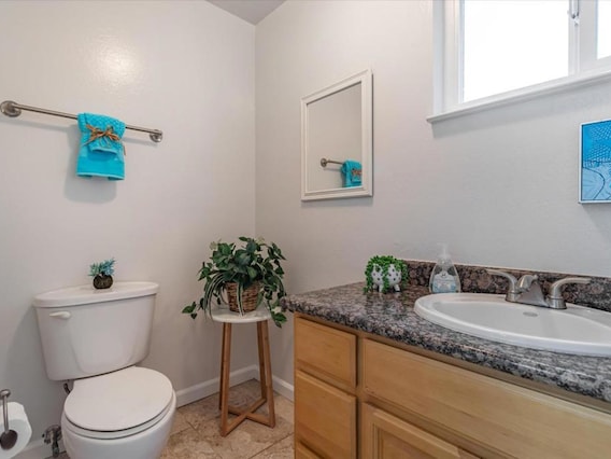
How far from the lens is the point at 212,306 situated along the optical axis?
6.35 feet

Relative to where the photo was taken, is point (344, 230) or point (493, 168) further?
point (344, 230)

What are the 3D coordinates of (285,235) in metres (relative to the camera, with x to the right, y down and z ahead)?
(-0.13, 0.04, 2.02)

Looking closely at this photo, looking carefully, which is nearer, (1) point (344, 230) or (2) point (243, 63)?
(1) point (344, 230)

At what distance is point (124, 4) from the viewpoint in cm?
170

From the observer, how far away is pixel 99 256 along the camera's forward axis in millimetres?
1623

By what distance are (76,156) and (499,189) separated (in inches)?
73.5

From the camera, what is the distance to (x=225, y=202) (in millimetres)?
2122

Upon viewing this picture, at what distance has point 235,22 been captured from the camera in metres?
2.16

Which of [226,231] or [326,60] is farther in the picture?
[226,231]

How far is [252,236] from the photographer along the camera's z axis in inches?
89.1

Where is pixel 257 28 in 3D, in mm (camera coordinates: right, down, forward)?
(-337, -1407, 2238)

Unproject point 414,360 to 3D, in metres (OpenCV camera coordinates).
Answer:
(0.26, 0.32, 0.78)

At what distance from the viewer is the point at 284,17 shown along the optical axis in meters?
2.02

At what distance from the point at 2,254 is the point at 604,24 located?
7.79ft

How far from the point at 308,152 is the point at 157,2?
1216mm

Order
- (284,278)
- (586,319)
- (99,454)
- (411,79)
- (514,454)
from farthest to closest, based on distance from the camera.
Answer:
1. (284,278)
2. (411,79)
3. (99,454)
4. (586,319)
5. (514,454)

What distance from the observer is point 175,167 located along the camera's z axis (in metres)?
1.90

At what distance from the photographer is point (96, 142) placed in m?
1.51

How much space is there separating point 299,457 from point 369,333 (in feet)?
1.86

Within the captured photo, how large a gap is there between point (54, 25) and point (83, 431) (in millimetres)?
1758

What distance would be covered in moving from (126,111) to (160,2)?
2.27 ft

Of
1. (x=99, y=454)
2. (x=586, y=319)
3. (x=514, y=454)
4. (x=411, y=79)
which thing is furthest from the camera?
(x=411, y=79)
